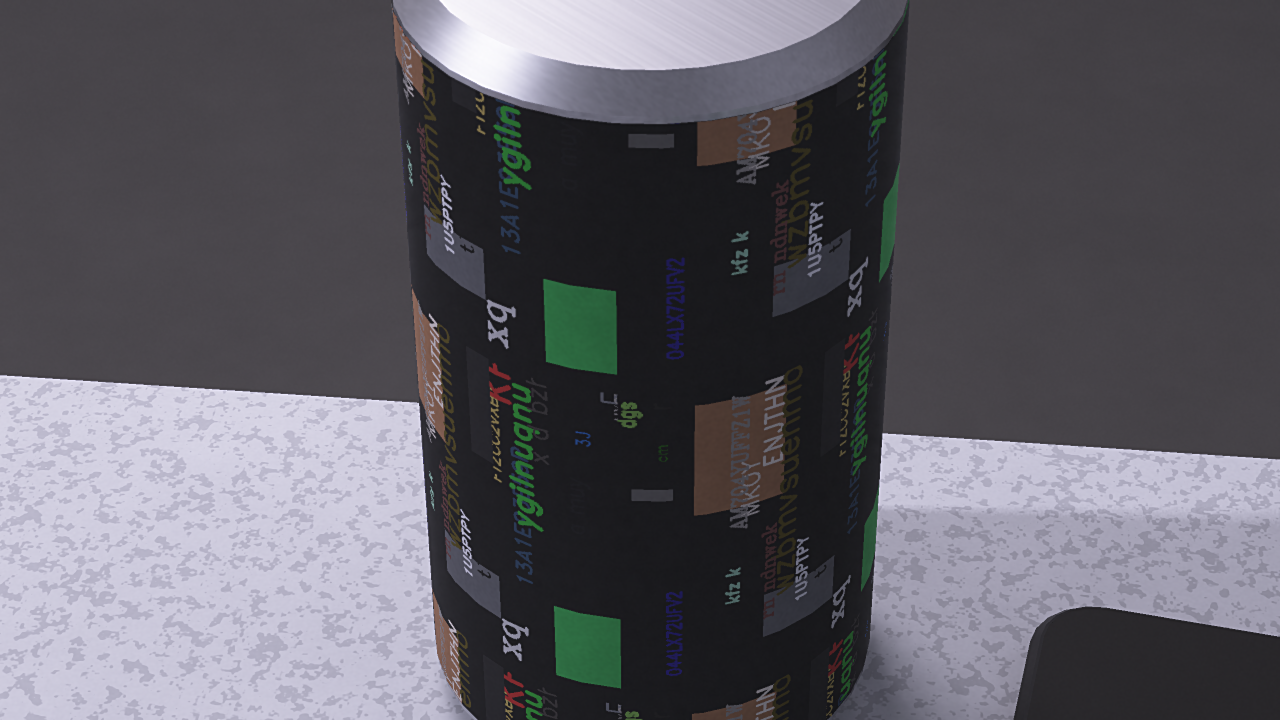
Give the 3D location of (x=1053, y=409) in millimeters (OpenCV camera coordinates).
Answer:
(212, 25, 1443)

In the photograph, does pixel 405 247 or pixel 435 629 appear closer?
pixel 435 629

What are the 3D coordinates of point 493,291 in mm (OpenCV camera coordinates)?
(-19, -9, 356)

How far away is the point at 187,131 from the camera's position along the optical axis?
1651 millimetres

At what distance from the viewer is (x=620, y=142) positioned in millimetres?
335

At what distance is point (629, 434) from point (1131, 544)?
0.391ft

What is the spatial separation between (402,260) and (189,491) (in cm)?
109.2

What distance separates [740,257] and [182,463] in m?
0.151

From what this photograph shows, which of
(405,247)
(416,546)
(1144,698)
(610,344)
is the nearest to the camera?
(610,344)

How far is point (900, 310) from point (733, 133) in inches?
46.53

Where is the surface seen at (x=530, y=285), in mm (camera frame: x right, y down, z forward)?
(-14, -9, 352)

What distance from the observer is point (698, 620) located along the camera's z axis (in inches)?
15.10

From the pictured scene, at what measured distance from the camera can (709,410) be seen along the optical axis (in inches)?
14.21

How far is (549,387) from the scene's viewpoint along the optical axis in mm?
361

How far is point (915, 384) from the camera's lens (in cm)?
146.0

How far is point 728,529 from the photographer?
375 mm

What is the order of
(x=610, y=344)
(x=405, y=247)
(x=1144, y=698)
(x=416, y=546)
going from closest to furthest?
(x=610, y=344), (x=1144, y=698), (x=416, y=546), (x=405, y=247)

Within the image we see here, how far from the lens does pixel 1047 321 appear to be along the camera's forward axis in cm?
150.2

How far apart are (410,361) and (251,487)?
40.10 inches

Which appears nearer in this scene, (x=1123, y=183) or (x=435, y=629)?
(x=435, y=629)

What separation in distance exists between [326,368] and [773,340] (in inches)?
44.49

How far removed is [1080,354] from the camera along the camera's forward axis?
4.853ft
